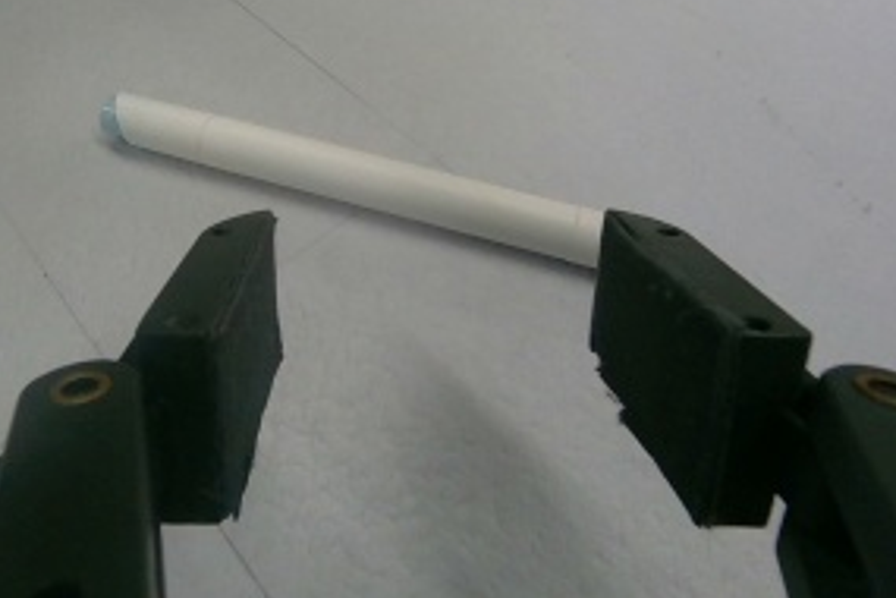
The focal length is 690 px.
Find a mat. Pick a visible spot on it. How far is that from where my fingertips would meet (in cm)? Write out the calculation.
Where the fingertips would meet: at (430, 265), depth ≈ 11.2 cm
Mat: at (356, 174), depth ≈ 16.2 cm
Ahead = object depth - fingertip depth = 16.2 - 11.2 = 5.0 cm
Right of the fingertips ≈ -1.3 cm
Down from the fingertips ≈ -1.9 cm
Straight-line distance = sqrt(ahead^2 + right^2 + down^2) = sqrt(5.0^2 + (-1.3)^2 + (-1.9)^2) = 5.5 cm
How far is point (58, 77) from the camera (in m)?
0.20
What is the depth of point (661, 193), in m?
0.17
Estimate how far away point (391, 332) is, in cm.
14.7
